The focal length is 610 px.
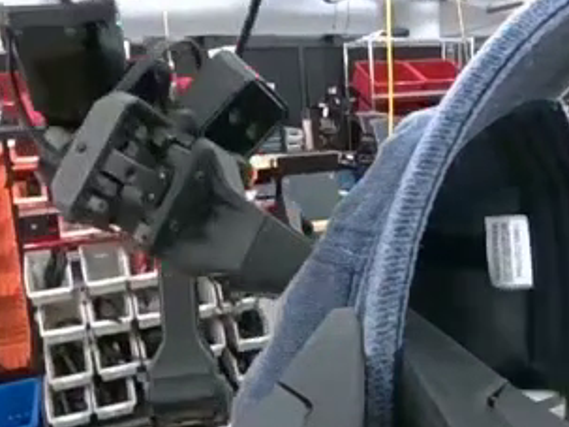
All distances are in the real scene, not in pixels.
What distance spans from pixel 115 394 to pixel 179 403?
1777 millimetres

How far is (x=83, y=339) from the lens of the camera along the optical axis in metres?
2.21

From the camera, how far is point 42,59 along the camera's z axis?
1.057ft

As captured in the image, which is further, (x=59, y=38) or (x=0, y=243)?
(x=0, y=243)

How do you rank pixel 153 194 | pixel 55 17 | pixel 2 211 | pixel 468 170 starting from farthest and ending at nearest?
pixel 2 211 > pixel 55 17 > pixel 153 194 > pixel 468 170

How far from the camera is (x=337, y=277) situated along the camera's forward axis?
10.5 cm

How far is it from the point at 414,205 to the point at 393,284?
1.2 cm

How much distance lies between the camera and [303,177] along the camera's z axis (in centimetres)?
248.5

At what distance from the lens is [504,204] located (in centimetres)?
15.9

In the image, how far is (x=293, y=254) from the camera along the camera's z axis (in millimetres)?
274

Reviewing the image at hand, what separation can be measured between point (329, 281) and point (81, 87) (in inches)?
10.50

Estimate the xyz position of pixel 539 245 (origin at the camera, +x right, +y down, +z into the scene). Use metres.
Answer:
(0.070, 0.009, 0.162)

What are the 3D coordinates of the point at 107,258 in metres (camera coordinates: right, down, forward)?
(-0.651, 0.168, 2.248)

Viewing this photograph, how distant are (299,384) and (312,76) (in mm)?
5437

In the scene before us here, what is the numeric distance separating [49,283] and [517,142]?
224.9 cm

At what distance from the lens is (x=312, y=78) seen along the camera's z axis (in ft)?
17.61

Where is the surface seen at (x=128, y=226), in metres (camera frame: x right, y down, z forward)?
(-0.071, 0.006, 0.278)

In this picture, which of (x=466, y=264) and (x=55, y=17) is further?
(x=55, y=17)

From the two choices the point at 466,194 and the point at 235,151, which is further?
the point at 235,151

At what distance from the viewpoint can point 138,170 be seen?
0.27m

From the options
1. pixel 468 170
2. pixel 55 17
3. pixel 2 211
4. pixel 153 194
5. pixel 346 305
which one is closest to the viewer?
pixel 346 305

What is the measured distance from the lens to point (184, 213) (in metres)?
0.28

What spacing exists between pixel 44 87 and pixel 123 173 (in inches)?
4.16
